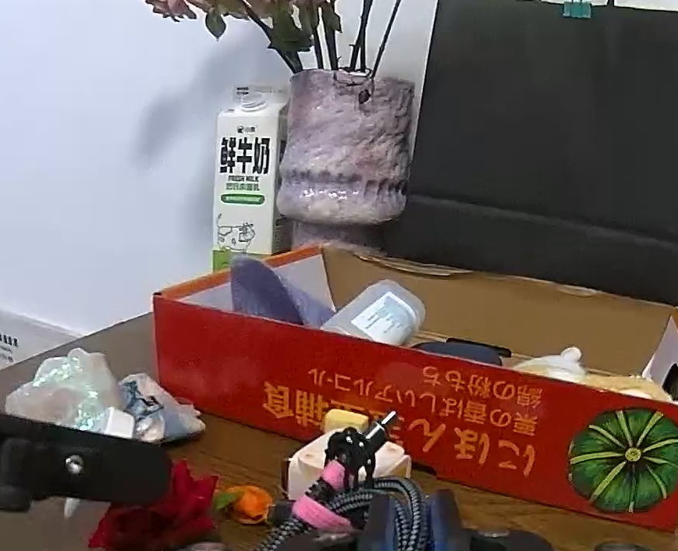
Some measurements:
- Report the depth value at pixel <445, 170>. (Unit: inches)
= 20.1
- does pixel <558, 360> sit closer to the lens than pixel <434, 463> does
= nope
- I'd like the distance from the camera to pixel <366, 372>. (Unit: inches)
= 11.6
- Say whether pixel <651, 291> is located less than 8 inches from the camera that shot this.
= nope
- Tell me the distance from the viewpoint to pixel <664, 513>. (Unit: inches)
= 9.3
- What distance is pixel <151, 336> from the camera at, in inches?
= 19.8
